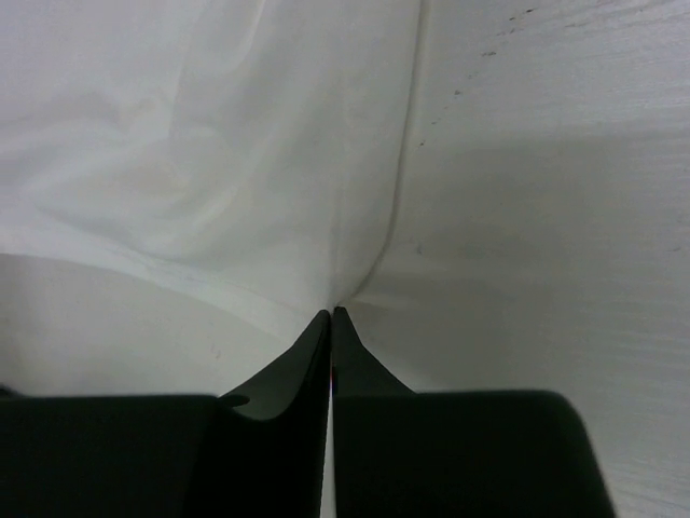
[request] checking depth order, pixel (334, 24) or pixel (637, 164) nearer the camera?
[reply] Pixel (637, 164).
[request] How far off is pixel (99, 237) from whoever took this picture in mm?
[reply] 234 mm.
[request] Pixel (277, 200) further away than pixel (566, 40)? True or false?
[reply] True.
